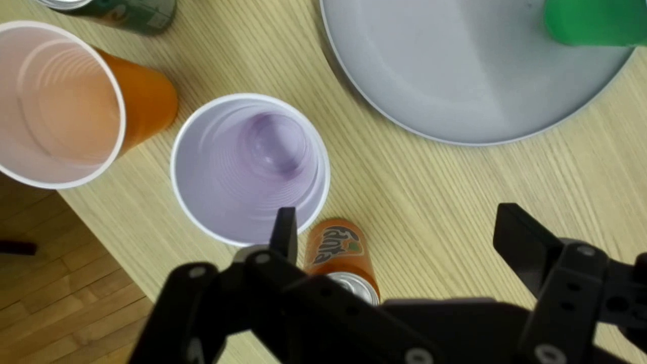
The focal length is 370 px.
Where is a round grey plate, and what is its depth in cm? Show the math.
Location: (429, 70)
Edges: (344, 73), (617, 73)
Size in the image = 617 - 344 = 273 px
Actual size ≈ 22.5 cm
Distance from the camera = focal length · actual size / size in the image = 370 · 22.5 / 273 = 30.5 cm
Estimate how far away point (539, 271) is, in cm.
13.0
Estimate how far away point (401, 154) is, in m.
0.331
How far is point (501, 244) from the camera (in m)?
0.158
